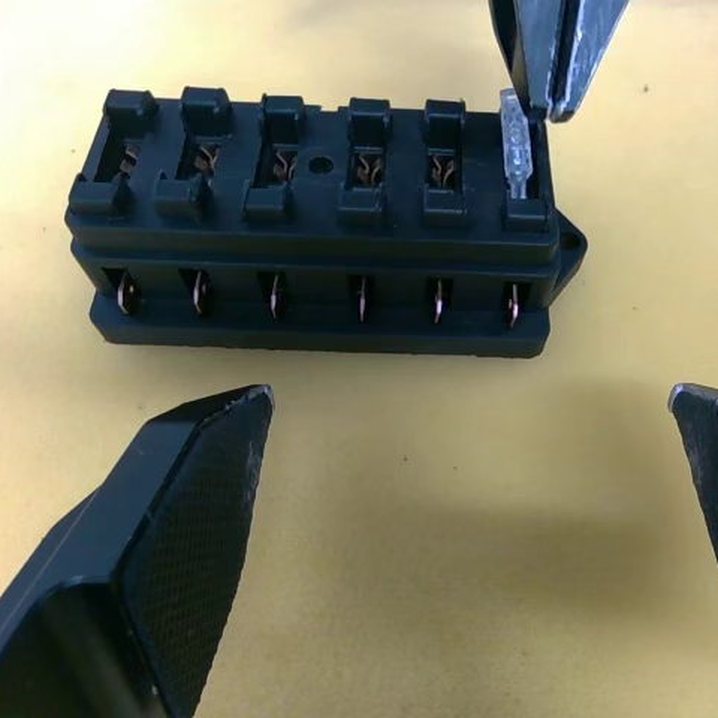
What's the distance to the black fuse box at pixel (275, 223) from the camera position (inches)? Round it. 4in
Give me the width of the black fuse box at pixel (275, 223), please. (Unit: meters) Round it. 0.05m
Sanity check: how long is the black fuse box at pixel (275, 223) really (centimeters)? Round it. 10cm
